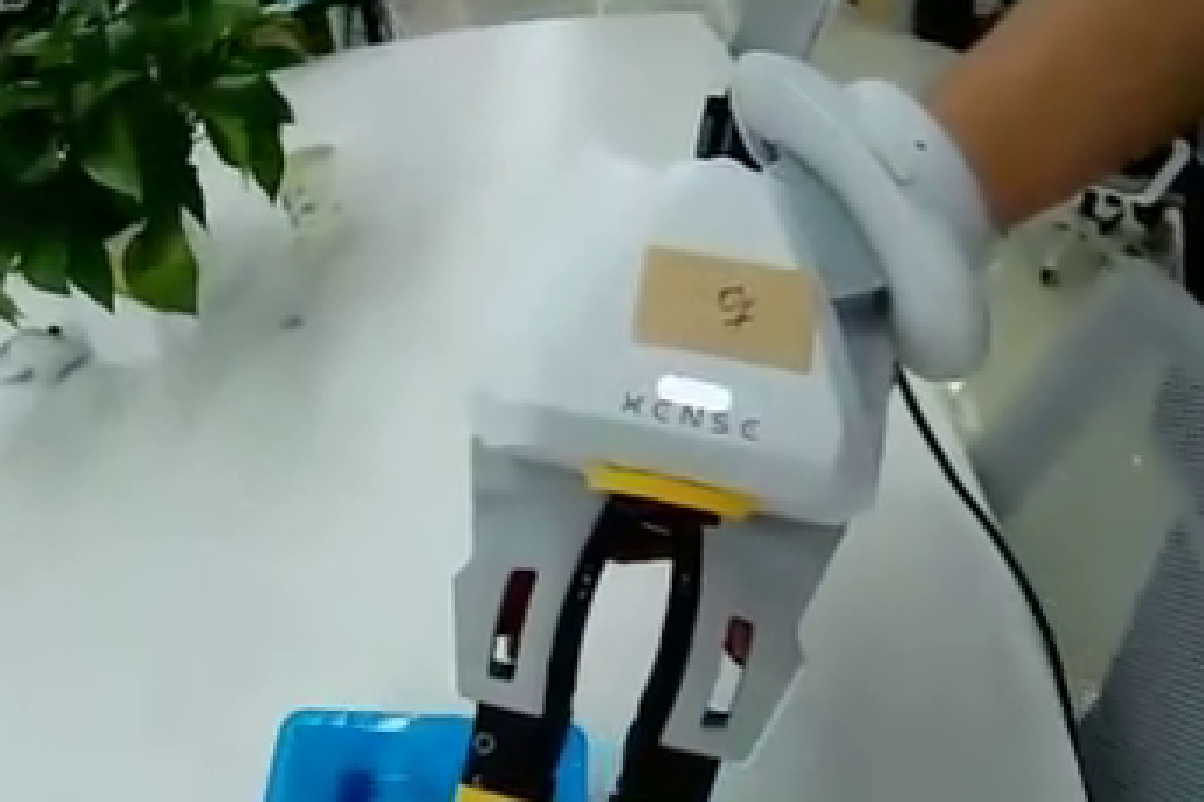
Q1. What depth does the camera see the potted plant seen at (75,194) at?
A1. ~0.396 metres

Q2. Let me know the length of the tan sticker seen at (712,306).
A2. ~0.026 metres

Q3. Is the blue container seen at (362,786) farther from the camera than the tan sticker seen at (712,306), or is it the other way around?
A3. The blue container

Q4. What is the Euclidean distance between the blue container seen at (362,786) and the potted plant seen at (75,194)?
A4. ~0.418 metres

